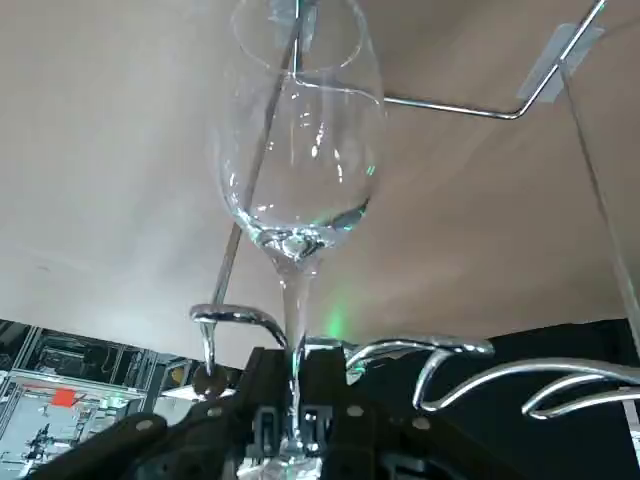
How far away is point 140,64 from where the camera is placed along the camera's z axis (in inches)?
12.99

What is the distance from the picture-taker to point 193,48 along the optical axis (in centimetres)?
31.1

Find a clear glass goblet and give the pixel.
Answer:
(297,180)

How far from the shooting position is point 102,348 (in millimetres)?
4927

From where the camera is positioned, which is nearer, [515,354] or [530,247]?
[530,247]

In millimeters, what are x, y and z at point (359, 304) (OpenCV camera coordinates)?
(75, 125, 801)

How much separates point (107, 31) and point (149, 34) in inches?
1.37

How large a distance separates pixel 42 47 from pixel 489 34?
0.361 metres

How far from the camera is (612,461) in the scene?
101.9 centimetres

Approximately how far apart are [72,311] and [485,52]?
4.099 ft

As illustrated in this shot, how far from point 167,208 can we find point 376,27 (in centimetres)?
38.2

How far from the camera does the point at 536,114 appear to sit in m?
0.332

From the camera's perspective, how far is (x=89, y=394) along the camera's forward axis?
4.805 m

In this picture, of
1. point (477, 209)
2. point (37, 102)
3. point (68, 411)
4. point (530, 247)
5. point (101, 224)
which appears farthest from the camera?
point (68, 411)

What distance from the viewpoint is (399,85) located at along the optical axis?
1.054ft

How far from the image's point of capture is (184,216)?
1.825 ft

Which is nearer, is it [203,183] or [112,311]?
[203,183]

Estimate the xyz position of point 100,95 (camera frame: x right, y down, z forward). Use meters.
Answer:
(-0.212, -0.142, 0.366)
